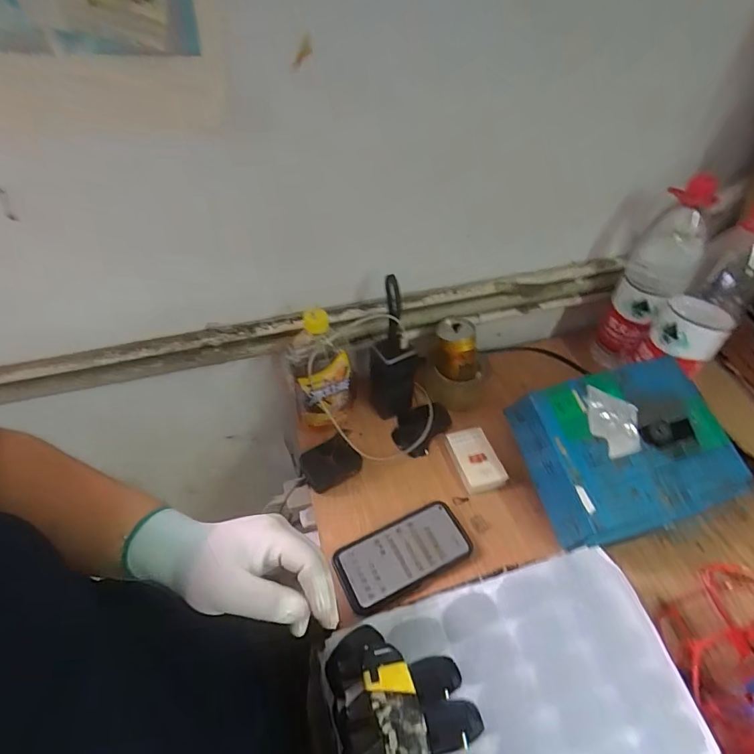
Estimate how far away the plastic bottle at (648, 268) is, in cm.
69.3
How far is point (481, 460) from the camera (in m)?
0.629
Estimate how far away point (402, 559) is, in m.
0.551
